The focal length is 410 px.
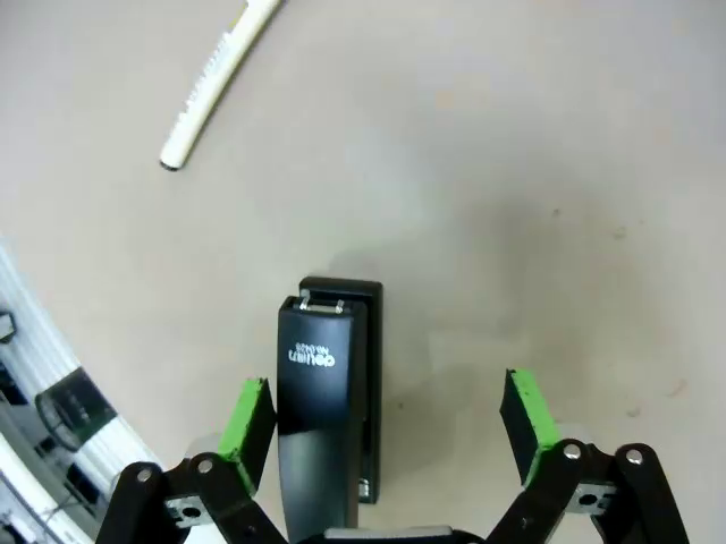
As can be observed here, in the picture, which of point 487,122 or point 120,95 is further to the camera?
point 120,95

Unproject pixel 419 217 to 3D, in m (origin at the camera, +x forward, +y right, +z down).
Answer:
(0.145, 0.020, -0.022)

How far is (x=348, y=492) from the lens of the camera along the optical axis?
0.138 m

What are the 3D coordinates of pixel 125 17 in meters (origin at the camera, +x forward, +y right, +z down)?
(0.148, -0.117, -0.128)

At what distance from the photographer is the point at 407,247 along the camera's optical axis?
5.87 inches

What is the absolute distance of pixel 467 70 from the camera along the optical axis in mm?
125

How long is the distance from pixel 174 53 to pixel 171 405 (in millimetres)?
184

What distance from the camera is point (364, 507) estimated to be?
0.197m

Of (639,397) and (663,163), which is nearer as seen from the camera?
(663,163)

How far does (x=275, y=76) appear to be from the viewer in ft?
0.464

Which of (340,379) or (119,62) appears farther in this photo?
(119,62)

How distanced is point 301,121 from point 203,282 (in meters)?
0.084

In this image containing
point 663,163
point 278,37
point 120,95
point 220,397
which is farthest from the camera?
point 220,397

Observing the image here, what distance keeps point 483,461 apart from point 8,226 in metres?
0.335

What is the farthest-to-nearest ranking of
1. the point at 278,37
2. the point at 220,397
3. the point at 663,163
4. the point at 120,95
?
the point at 220,397, the point at 120,95, the point at 278,37, the point at 663,163

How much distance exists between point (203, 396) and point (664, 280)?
8.63 inches

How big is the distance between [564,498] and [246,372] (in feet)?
0.491

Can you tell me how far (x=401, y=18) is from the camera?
0.409ft

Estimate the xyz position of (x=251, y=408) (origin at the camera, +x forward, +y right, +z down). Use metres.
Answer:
(0.121, -0.035, 0.040)

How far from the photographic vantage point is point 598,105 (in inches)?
4.60

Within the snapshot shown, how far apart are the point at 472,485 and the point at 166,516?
0.142 meters

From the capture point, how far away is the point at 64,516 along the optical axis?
1.639 feet

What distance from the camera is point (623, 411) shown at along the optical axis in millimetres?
146
